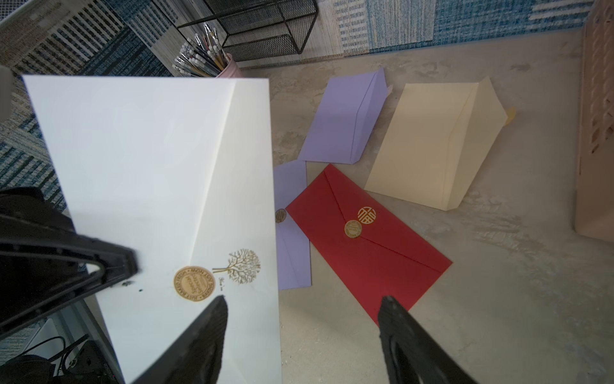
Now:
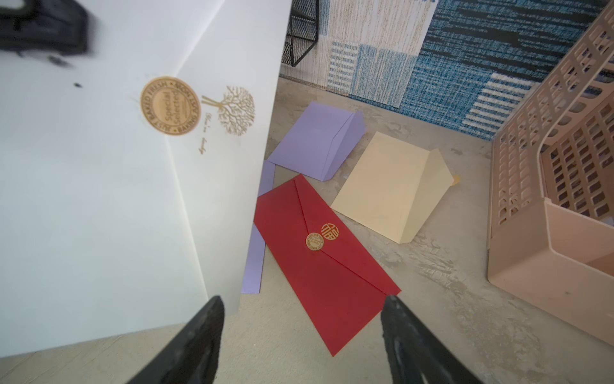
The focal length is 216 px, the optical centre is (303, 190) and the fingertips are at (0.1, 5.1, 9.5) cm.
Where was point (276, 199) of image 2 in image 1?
[311, 195]
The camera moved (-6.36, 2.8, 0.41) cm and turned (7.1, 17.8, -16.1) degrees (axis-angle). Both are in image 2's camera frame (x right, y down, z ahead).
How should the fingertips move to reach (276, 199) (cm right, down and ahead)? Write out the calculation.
Match in image 1: (311, 195)
Lens distortion: small
Corrected for the turn = (311, 195) rotated by (-7.1, -17.8, 16.1) degrees = (237, 215)
Disparity in x = 237 - 276 = -39 px
Pixels from centre = 237 - 303 = -66 px
Depth = (focal length * move right - pixels from centre * move ahead) / disparity = (216 * (-6.36) - (-66) * 0.41) / (-39) = (-1373.76 - (-27.06)) / (-39) = -1346.7 / (-39) = 34.5 cm
Right of the camera = (x - centre x) * depth / focal length = (276 - 303) * 34.5 / 216 = -4.3 cm
Down from the camera = (y - centre y) * depth / focal length = (199 - 190) * 34.5 / 216 = 1.4 cm
Offset = (right, down, depth) - fingertips = (-4.3, 1.4, 34.5) - (0.1, 5.1, 9.5) = (-4.4, -3.7, 25.0) cm
Would the fingertips close on that exact spot? no
